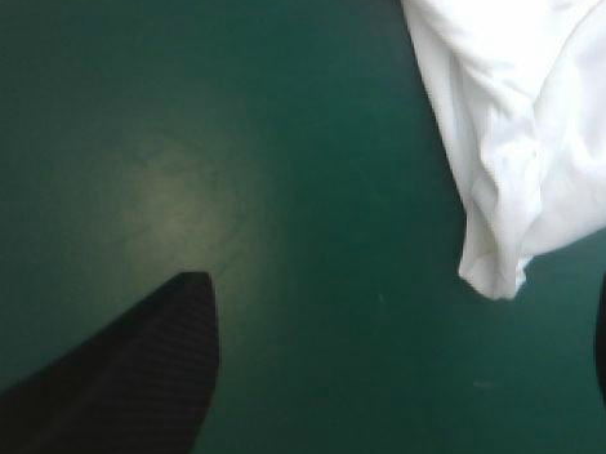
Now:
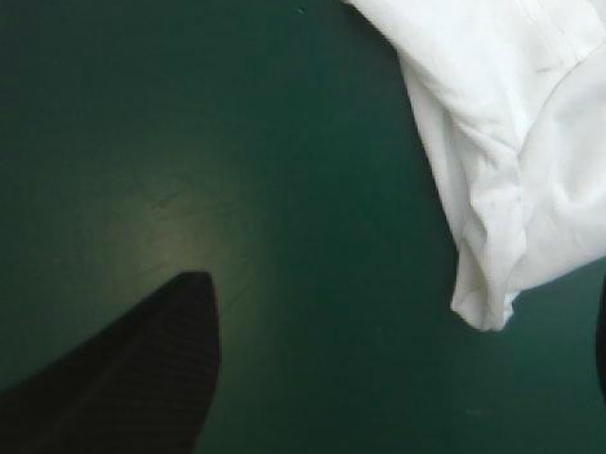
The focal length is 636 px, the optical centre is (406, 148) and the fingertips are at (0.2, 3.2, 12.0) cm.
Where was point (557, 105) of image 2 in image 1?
[578, 46]
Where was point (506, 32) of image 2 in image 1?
out of view
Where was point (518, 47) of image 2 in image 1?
out of view
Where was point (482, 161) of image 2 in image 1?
[494, 111]
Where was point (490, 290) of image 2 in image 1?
[501, 255]
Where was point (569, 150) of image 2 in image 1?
[590, 98]
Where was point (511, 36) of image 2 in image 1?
out of view
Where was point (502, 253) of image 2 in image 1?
[515, 214]
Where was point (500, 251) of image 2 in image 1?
[512, 212]
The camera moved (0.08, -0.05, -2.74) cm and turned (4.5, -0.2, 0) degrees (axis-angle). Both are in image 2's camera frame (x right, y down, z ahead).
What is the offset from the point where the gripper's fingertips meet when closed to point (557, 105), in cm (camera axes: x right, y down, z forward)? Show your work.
Same point in image 1: (578, 46)
Lens distortion: small
With the camera's turn undone = (578, 46) rotated by (-4.5, 0.2, 0) degrees = (579, 97)
Shift in x = 579 − 557 = 22 px
Pixels from centre = 579 − 406 = 173 px
Depth = (focal length × move right − pixels from centre × move ahead) ÷ shift = (636 × 0.08 − 173 × (-2.74)) ÷ 22 = (50.88 − (-474.02)) ÷ 22 = 524.9 ÷ 22 = 23.9 cm
Right of the camera = (x − centre x) × depth ÷ focal length = (557 − 406) × 23.9 ÷ 636 = 5.7 cm
Down from the camera = (y − centre y) × depth ÷ focal length = (105 − 148) × 23.9 ÷ 636 = -1.6 cm
Offset = (right, down, depth) − fingertips = (5.7, -1.6, 23.9) − (0.2, 3.2, 12.0) = (5.5, -4.8, 11.9) cm
If I closed now, would that point be between the fingertips? no
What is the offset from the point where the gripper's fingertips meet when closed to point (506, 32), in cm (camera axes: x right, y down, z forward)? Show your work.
Same point in image 1: out of view, so can't triangulate
Estimated depth ≈ 25.2 cm
Right of the camera = (x − centre x) × depth ÷ focal length = (506 − 406) × 25.2 ÷ 636 = 4.0 cm
Down from the camera = (y − centre y) × depth ÷ focal length = (32 − 148) × 25.2 ÷ 636 = -4.6 cm
Offset = (right, down, depth) − fingertips = (4.0, -4.6, 25.2) − (0.2, 3.2, 12.0) = (3.8, -7.8, 13.2) cm
If I closed now, would that point be between the fingertips? no
